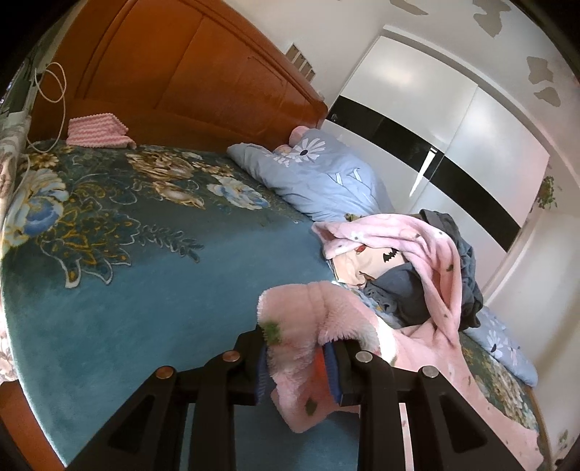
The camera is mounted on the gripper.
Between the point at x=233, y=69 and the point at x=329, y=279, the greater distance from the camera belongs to the point at x=233, y=69.
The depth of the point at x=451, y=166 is 142 cm.
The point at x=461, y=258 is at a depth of 41 cm.
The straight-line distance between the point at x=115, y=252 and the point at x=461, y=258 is 63 cm.
